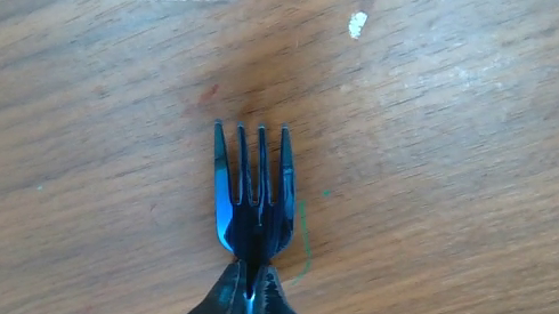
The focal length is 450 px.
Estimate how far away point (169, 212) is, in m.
0.137
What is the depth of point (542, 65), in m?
0.110
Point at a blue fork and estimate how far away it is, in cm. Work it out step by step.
Position in the image: (254, 228)
Opposite edges: (216, 195), (294, 195)
Size in the image = 294 - 216 = 78 px
True size ≈ 2.3 cm
Depth = focal length * true size / size in the image = 450 * 2.3 / 78 = 13.3 cm
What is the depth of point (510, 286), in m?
0.150
